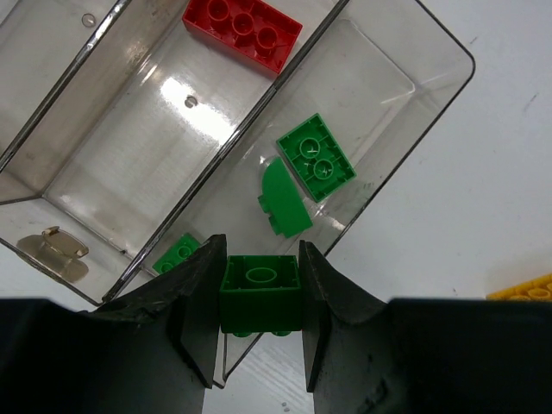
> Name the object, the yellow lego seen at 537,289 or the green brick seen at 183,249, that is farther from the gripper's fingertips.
yellow lego
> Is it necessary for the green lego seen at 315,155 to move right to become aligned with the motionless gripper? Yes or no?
No.
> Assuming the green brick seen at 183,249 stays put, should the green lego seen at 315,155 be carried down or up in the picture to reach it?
down
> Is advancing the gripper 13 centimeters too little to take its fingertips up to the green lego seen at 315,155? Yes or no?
No.
